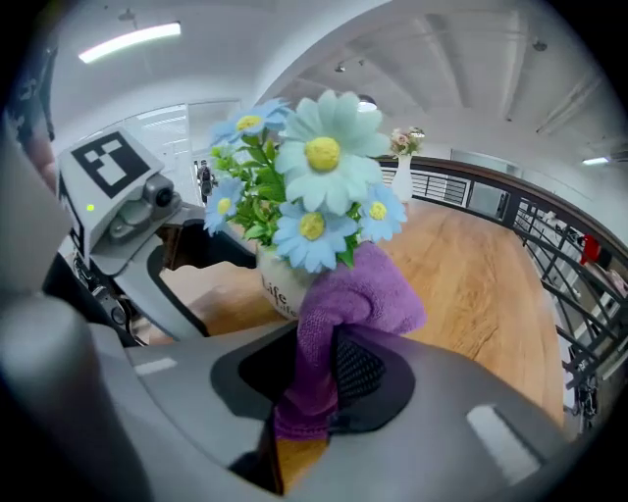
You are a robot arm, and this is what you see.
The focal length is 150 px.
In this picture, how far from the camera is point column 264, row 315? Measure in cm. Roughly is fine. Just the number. 15
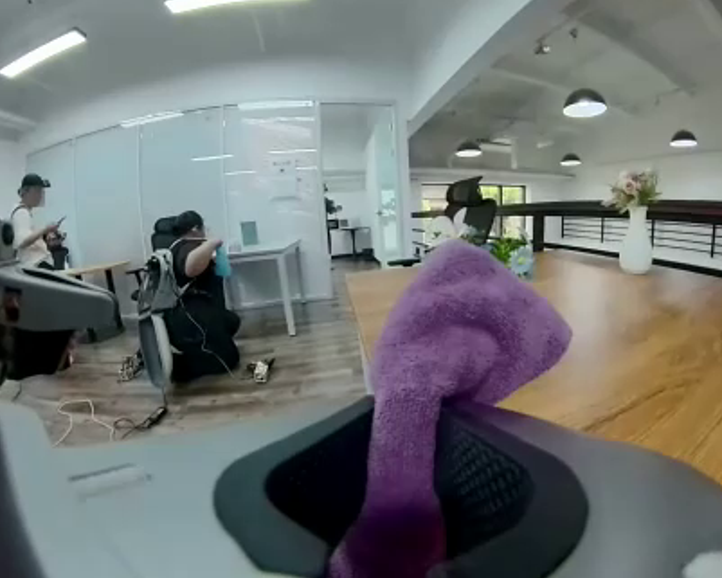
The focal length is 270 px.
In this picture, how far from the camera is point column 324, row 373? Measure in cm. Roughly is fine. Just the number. 174
